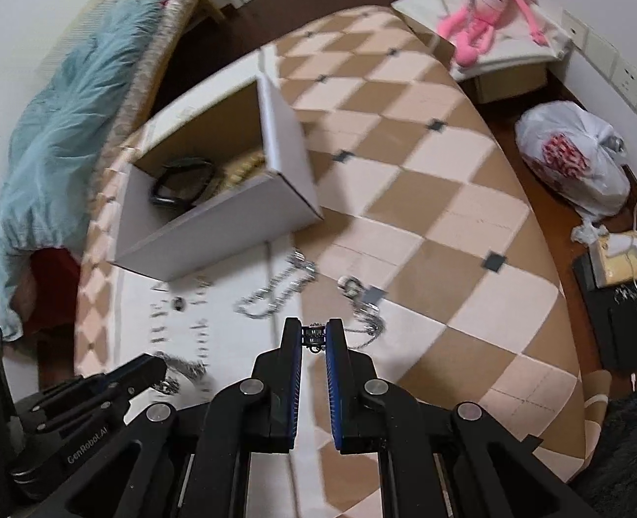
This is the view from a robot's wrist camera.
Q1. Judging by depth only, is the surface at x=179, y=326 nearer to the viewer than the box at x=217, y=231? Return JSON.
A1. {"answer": false}

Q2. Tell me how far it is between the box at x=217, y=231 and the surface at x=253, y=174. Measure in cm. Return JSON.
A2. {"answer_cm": 8.7}

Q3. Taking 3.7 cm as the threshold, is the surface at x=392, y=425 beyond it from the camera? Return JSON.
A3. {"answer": true}

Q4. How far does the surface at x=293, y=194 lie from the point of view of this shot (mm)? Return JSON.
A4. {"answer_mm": 196}

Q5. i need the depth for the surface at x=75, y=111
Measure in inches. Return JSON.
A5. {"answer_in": 18.3}

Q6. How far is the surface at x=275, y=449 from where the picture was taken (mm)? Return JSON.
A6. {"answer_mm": 66}

